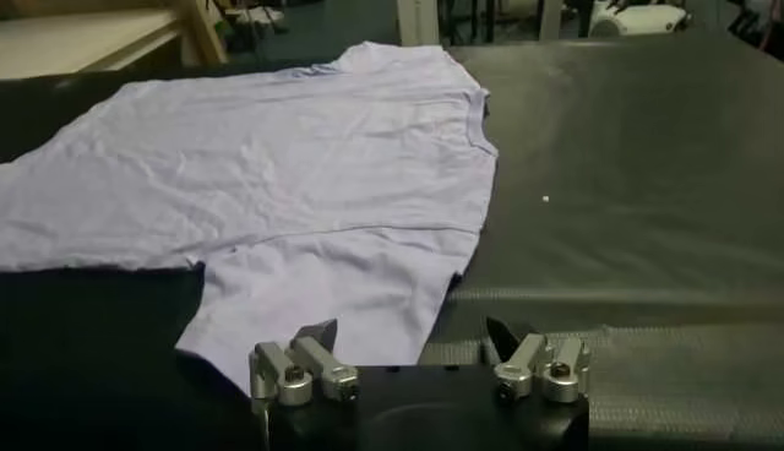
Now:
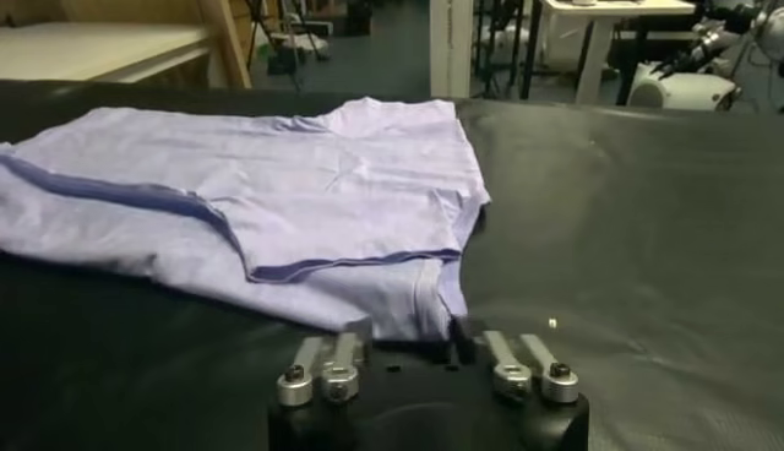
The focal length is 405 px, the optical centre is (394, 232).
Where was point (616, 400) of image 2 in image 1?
[595, 238]
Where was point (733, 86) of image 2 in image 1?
[684, 13]
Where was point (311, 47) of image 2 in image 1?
[268, 20]
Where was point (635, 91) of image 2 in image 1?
[593, 28]
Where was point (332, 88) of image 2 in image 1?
[299, 57]
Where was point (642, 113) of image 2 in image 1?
[604, 42]
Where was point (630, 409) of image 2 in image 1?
[604, 242]
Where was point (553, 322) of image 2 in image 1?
[545, 200]
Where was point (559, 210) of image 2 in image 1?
[539, 125]
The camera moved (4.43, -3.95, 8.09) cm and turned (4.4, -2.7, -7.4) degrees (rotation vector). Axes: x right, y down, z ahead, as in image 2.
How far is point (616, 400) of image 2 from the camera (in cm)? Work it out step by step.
In image 1: (595, 238)
Lens distortion: small
Corrected for the turn = (595, 238) rotated by (-4.4, 2.7, 7.4) degrees = (616, 298)
Shift in y = 298 - 400 = -102 px
Pixels from centre = 298 - 232 = 66 px
Depth = (focal length × move down - pixels from centre × move ahead) / shift = (405 × (-3.95) - 66 × 8.09) / (-102) = (-1599.75 - 533.94) / (-102) = -2133.69 / (-102) = 20.9 cm
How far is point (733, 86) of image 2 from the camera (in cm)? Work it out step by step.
In image 1: (684, 13)
Lens distortion: small
Corrected for the turn = (684, 13) rotated by (-4.4, 2.7, 7.4) degrees = (727, 84)
Shift in x = 727 - 733 = -6 px, too small to triangulate
Estimated depth ≈ 220.1 cm
